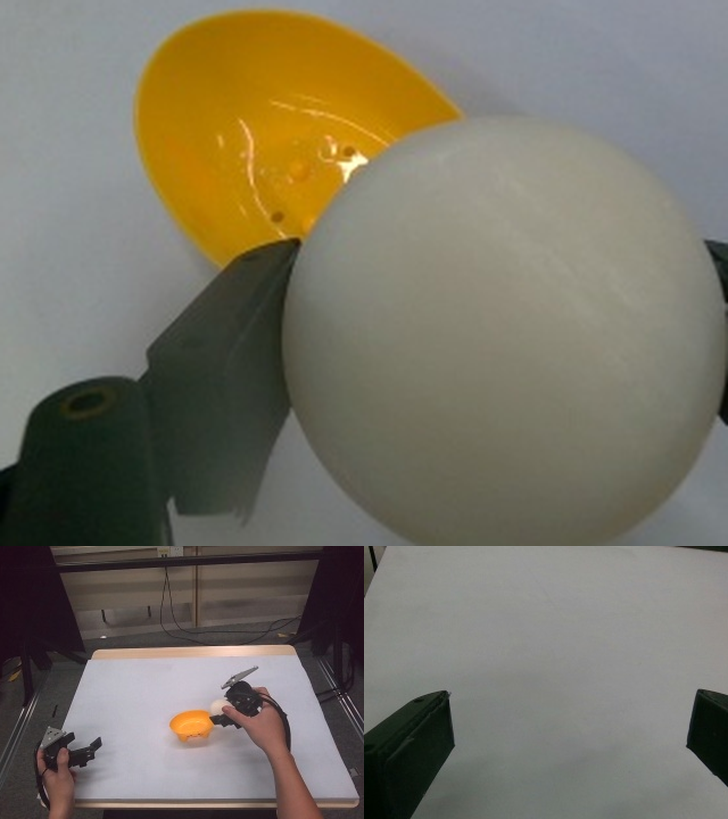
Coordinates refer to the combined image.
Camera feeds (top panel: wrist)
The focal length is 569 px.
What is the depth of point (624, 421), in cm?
6.3
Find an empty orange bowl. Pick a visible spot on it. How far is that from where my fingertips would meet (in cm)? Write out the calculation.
Where the fingertips would meet: at (490, 273), depth ≈ 11.2 cm
Empty orange bowl: at (267, 124), depth ≈ 18.8 cm
Ahead = object depth - fingertip depth = 18.8 - 11.2 = 7.6 cm
Right of the fingertips ≈ -6.8 cm
Down from the fingertips ≈ -4.5 cm
Distance = sqrt(ahead^2 + right^2 + down^2) = sqrt(7.6^2 + (-6.8)^2 + (-4.5)^2) = 11.1 cm
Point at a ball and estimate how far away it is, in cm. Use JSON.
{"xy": [504, 333], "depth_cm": 6.4}
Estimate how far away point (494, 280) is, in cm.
6.5
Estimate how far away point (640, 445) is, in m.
0.06
